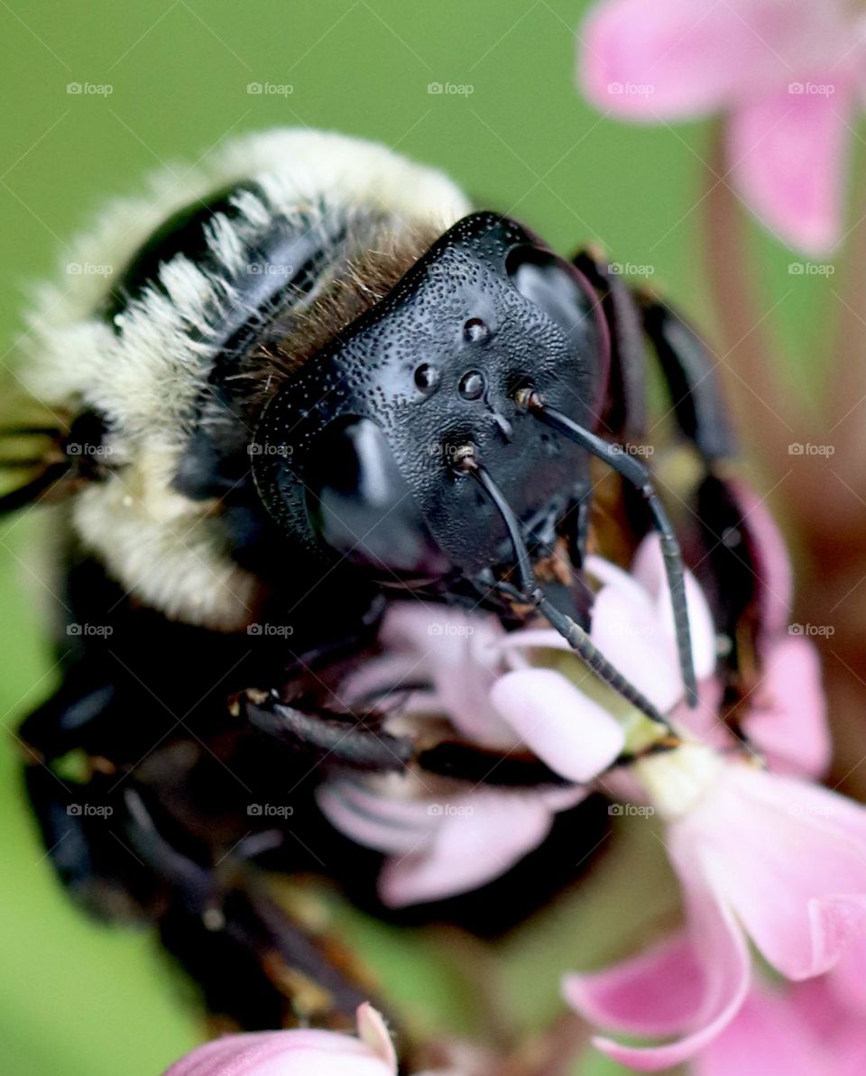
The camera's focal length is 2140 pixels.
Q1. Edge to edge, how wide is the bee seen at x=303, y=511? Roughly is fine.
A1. About 1 cm.

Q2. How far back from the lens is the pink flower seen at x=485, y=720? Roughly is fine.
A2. About 3 cm.

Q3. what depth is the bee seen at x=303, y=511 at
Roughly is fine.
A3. About 3 cm.

